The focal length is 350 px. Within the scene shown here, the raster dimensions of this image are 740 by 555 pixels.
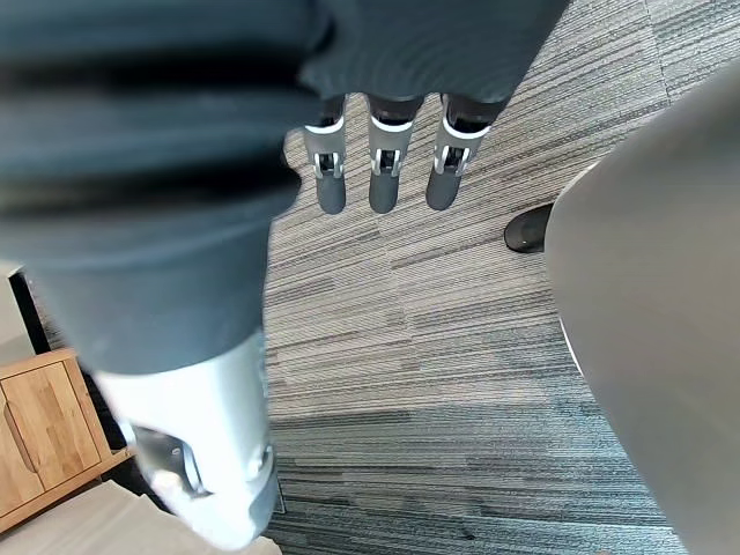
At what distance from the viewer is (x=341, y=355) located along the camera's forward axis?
744 mm

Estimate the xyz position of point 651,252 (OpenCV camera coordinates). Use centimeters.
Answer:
(13.1, -1.7, 15.6)

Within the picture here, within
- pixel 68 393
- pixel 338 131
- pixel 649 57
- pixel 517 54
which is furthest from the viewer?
pixel 68 393

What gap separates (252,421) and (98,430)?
1.288m

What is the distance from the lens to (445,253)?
62.0cm

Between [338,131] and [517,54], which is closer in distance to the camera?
[517,54]

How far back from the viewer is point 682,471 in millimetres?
154

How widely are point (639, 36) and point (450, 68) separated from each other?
0.614m

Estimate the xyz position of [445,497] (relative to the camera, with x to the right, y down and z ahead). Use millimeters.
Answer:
(170, 413, 693)

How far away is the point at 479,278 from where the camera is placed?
0.603 metres

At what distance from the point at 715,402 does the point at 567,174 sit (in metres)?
0.476

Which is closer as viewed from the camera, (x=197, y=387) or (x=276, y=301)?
(x=197, y=387)

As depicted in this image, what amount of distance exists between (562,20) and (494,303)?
425 millimetres

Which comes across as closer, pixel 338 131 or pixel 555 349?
pixel 338 131

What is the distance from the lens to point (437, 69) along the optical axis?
6.7 cm

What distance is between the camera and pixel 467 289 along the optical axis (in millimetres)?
615

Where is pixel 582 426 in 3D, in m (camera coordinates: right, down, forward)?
(0.366, 0.224, 0.574)

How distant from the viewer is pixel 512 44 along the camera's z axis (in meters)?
0.063

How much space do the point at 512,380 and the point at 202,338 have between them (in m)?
0.637

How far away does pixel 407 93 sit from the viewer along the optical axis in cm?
7.1

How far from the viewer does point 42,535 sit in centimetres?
84.7

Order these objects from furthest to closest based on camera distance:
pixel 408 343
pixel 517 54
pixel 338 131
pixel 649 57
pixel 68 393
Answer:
pixel 68 393 > pixel 408 343 > pixel 649 57 > pixel 338 131 > pixel 517 54
